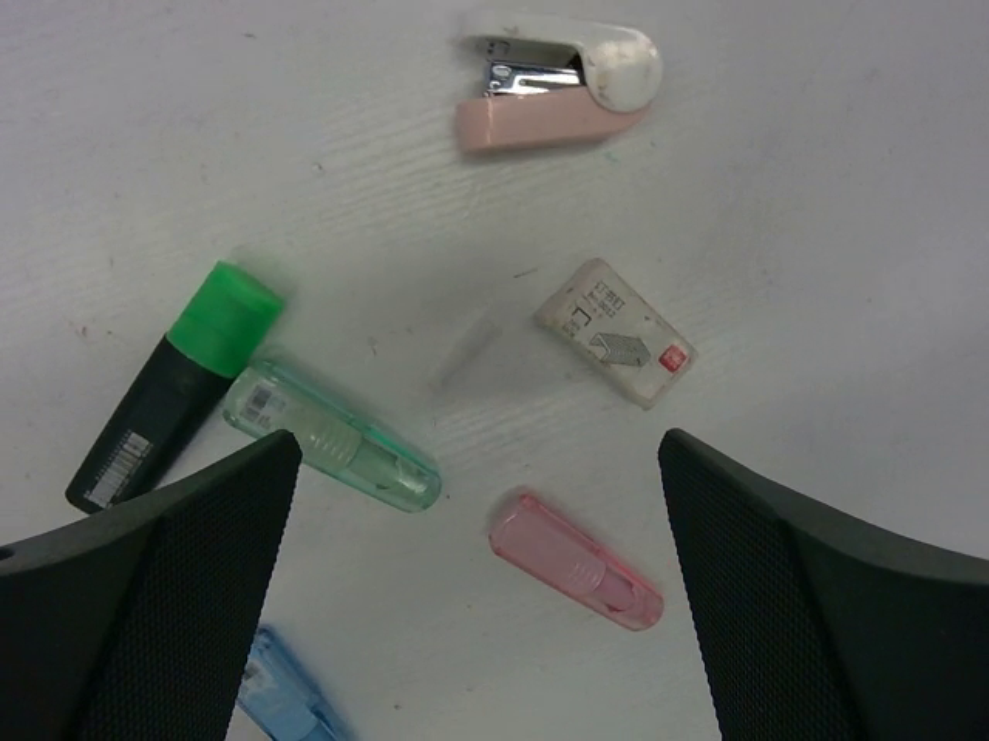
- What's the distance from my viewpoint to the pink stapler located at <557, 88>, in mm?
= 195
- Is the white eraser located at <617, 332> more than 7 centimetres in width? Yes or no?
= No
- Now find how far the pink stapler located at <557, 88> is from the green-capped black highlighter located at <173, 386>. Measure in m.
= 0.163
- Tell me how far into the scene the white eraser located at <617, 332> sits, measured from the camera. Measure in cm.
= 22.0
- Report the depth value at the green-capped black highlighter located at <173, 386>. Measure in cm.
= 20.5
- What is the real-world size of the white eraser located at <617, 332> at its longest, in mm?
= 56
